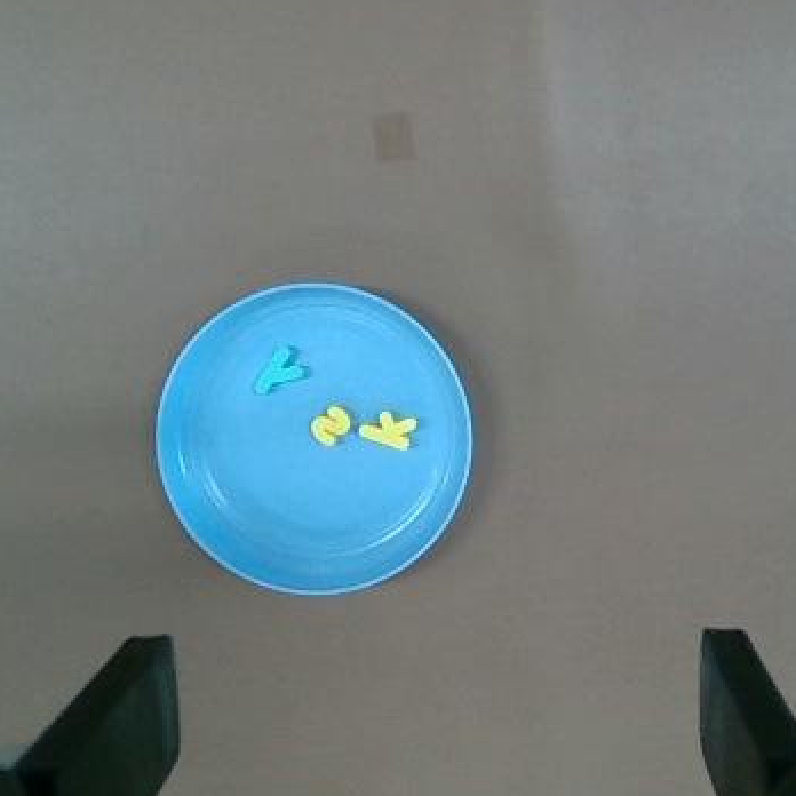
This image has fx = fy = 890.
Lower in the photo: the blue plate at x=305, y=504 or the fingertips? the fingertips
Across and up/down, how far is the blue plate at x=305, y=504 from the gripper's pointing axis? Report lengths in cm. left: 11.7, down: 9.8
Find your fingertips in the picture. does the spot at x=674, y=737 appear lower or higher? lower
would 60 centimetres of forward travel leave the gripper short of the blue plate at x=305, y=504 no
